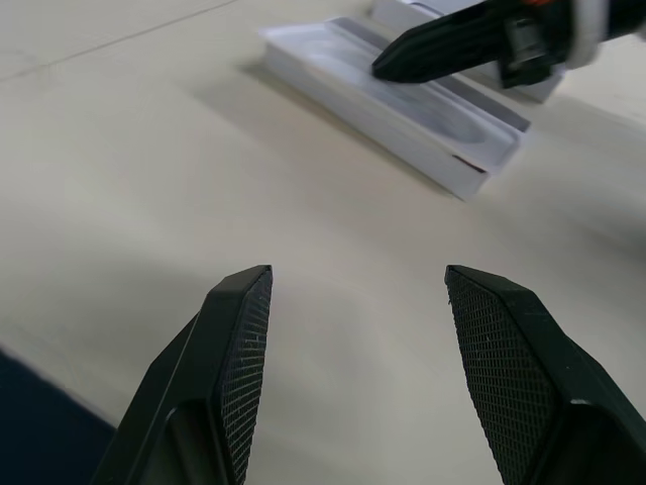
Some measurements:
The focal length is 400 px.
Is the point at (603, 392) more in the foreground than the point at (232, 282)? Answer yes or no.
yes
Tell me the distance from the viewpoint to the point at (240, 70).
0.259 m
Is the camera closer to the point at (48, 384) than to the point at (404, 131)? Answer yes or no.
yes
Please report the distance between the lens and the point at (499, 304).
0.075 m
Find the distance between the point at (477, 375) and the camera.
0.082 m
